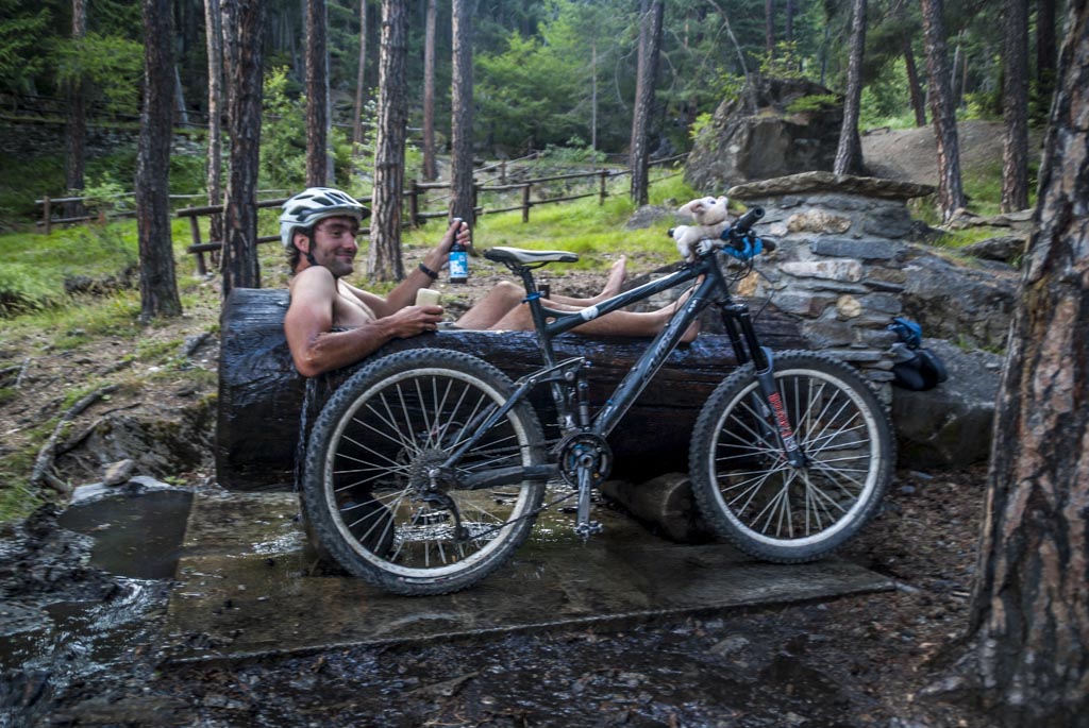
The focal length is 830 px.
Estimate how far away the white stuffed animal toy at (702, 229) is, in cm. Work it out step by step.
Edges: (691, 200), (691, 260)
Physical size: about 27.4 cm
Apparent size = 260 - 200 = 60 px
Depth = focal length * physical size / apparent size = 830 * 27.4 / 60 = 379.0 cm
